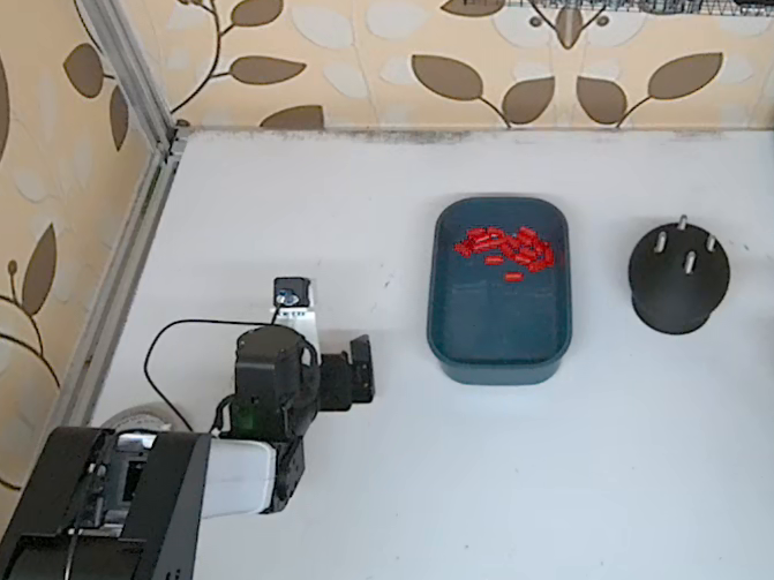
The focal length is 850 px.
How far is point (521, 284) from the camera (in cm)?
104.7
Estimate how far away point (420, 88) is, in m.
1.21
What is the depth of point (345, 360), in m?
0.86
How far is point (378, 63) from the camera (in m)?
1.18
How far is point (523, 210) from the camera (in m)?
1.06
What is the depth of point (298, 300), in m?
0.84
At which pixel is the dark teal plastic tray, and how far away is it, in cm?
(475, 328), 113.7 cm
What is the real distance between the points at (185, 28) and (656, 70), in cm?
64.1
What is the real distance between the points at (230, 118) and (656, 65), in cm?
62.3
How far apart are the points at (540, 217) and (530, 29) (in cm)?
26.0
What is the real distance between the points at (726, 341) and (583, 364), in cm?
17.2
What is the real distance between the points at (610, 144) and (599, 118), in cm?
5.4
